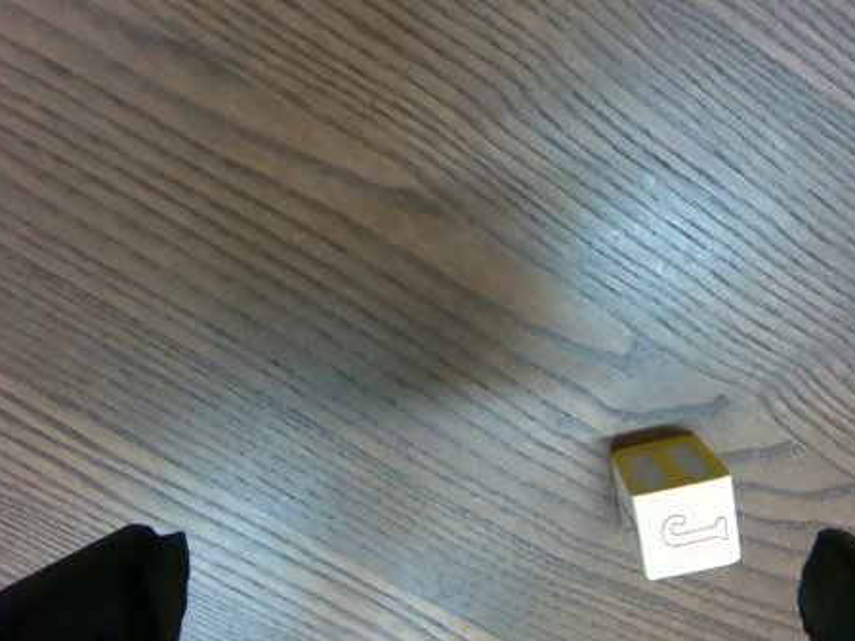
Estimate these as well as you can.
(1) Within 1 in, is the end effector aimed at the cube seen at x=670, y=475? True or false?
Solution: False.
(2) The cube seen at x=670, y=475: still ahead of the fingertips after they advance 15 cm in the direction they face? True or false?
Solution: False.
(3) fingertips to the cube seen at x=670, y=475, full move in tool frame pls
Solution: 2.4 in to the right, 1.8 in down, 3.2 in forward.
